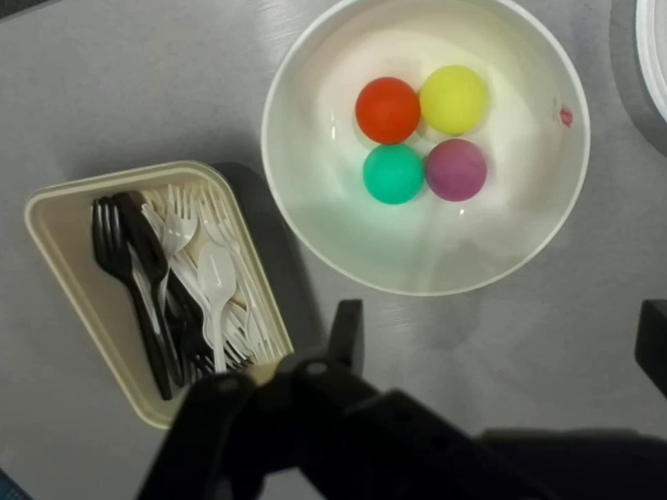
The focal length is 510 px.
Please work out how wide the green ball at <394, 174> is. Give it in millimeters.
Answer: 39 mm
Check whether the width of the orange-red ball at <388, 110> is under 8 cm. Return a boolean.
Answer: True
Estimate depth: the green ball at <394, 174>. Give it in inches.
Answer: 12.6 in
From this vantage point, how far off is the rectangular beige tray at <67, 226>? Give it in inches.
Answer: 14.7 in
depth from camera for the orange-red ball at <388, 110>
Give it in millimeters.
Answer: 302 mm
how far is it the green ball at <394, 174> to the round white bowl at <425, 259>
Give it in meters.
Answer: 0.062 m
